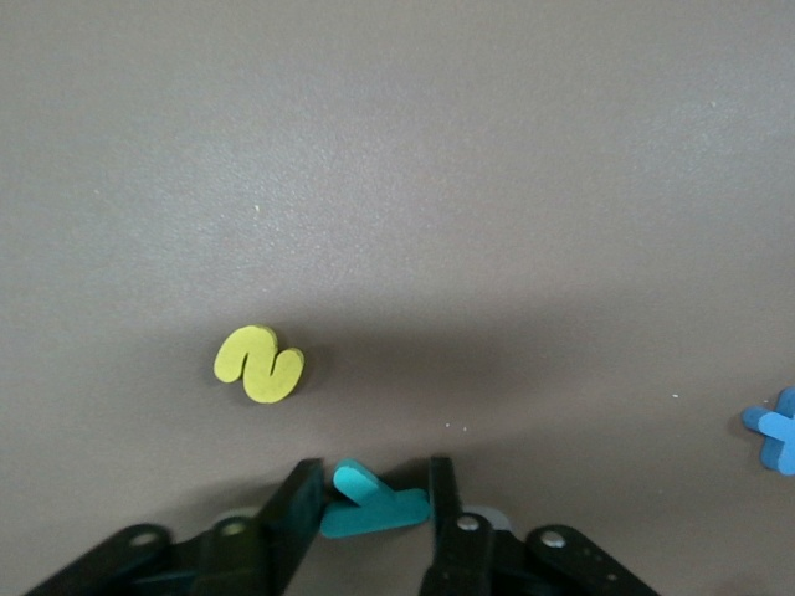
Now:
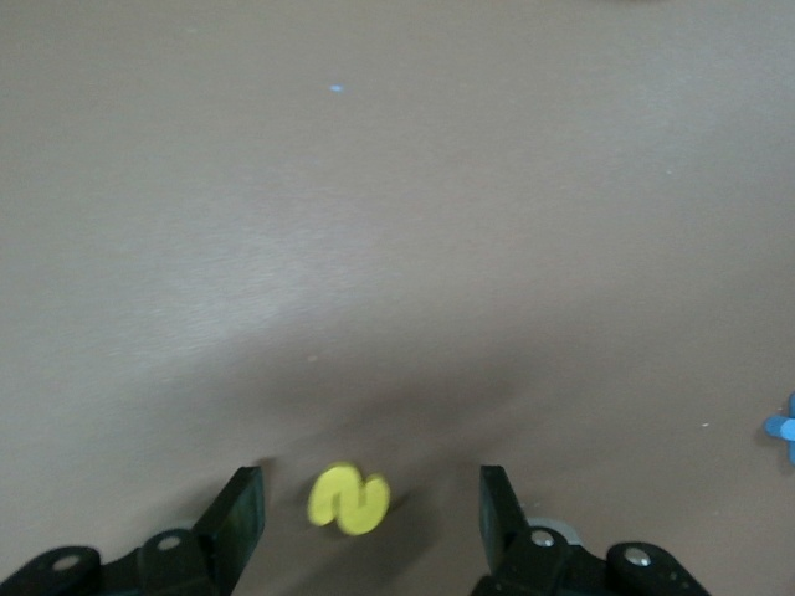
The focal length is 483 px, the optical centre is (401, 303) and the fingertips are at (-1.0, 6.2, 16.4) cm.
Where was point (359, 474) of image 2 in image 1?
[276, 340]
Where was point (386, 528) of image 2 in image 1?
[296, 408]
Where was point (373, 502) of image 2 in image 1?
[284, 373]
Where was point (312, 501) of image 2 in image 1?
[221, 354]
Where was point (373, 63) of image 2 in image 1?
out of view
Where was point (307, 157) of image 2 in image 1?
out of view
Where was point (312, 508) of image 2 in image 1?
[219, 361]
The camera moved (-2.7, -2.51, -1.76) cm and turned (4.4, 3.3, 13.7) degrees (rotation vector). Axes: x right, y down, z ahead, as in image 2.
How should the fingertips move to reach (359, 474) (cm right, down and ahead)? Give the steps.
Match in image 1: (276, 340)
Lens distortion: small
Without the rotation = (276, 340) rotated by (-4.4, -3.3, -13.7) degrees = (262, 411)
Disparity in x = 262 - 359 = -97 px
Pixels from centre = 262 - 401 = -139 px
Depth = (focal length · move right - pixels from centre · move ahead) / disparity = (483 · (-2.7) - (-139) · (-1.76)) / (-97) = (-1304.1 - 244.64) / (-97) = -1548.74 / (-97) = 16.0 cm
Right of the camera = (x - centre x) · depth / focal length = (359 - 401) · 16.0 / 483 = -1.4 cm
Down from the camera = (y - centre y) · depth / focal length = (474 - 303) · 16.0 / 483 = 5.7 cm
Offset = (right, down, depth) - fingertips = (-1.4, 5.7, 16.0) - (-1.0, 6.2, 16.4) = (-0.4, -0.5, -0.4) cm
Would the fingertips close on that exact spot? yes
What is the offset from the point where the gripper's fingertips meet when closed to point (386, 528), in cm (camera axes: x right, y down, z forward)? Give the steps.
Match in image 1: (296, 408)
Lens distortion: small
Without the rotation = (296, 408) rotated by (-4.4, -3.3, -13.7) degrees = (298, 475)
Disparity in x = 298 - 386 = -88 px
Pixels from centre = 298 - 401 = -103 px
Depth = (focal length · move right - pixels from centre · move ahead) / disparity = (483 · (-2.7) - (-103) · (-1.76)) / (-88) = (-1304.1 - 181.28) / (-88) = -1485.38 / (-88) = 16.9 cm
Right of the camera = (x - centre x) · depth / focal length = (386 - 401) · 16.9 / 483 = -0.5 cm
Down from the camera = (y - centre y) · depth / focal length = (528 - 303) · 16.9 / 483 = 7.9 cm
Offset = (right, down, depth) - fingertips = (-0.5, 7.9, 16.9) - (-1.0, 6.2, 16.4) = (0.5, 1.7, 0.5) cm
Would the fingertips close on that exact spot? maybe
